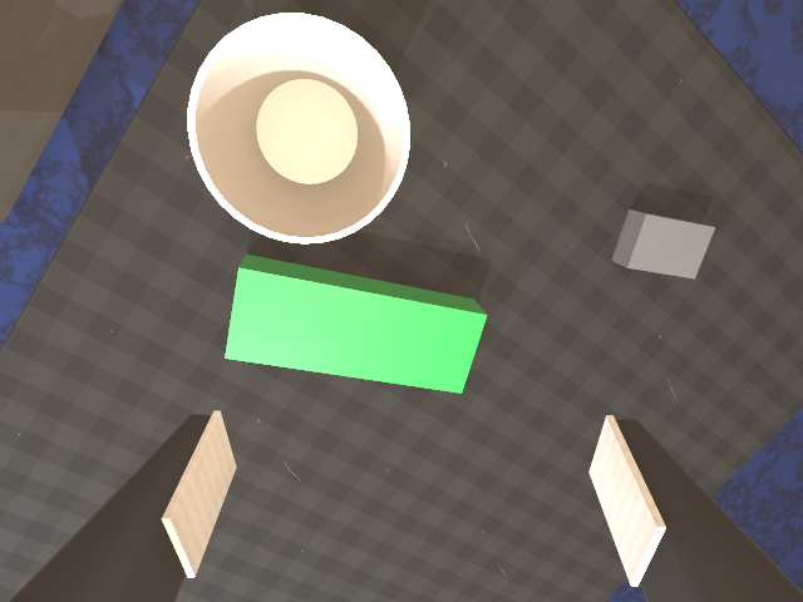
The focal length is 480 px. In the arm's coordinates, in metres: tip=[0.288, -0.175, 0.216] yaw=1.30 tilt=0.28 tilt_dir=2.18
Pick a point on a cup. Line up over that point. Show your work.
Cup: pixel (299, 128)
Spot straight below the gripper: (350, 228)
Gap right in the picture ≈ -0.027 m
Gap up in the picture ≈ 0.060 m
Picture right, in the arm's axes = (cos(yaw), sin(yaw)) = (cos(1.30), sin(1.30)) = (0.267, 0.964)
Picture up, in the arm's axes = (-sin(yaw), cos(yaw)) = (-0.964, 0.267)
Move = gap right × picture right + gap up × picture up = -0.027 × (0.267, 0.964) + 0.060 × (-0.964, 0.267) = (-0.065, -0.010) m
Target = tip + move = (0.288, -0.175) + (-0.065, -0.010) = (0.223, -0.185) m
Length of the move = √((-0.065)² + (-0.010)²) = 0.066 m
Lined up before the move (within 0.02 m)? 0.066 ≥ 0.02, so no
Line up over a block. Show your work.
Block: pixel (351, 326)
Spot straight below the gripper: (350, 228)
Gap right in the picture ≈ -0.002 m
Gap up in the picture ≈ -0.055 m
Picture right, in the arm's axes = (cos(yaw), sin(yaw)) = (cos(1.30), sin(1.30)) = (0.267, 0.964)
Picture up, in the arm's axes = (-sin(yaw), cos(yaw)) = (-0.964, 0.267)
Move = gap right × picture right + gap up × picture up = -0.002 × (0.267, 0.964) + (-0.055) × (-0.964, 0.267) = (0.052, -0.017) m
Target = tip + move = (0.288, -0.175) + (0.052, -0.017) = (0.340, -0.192) m
Length of the move = √(0.052² + (-0.017)²) = 0.055 m
Lined up before the move (within 0.02 m)? 0.055 ≥ 0.02, so no
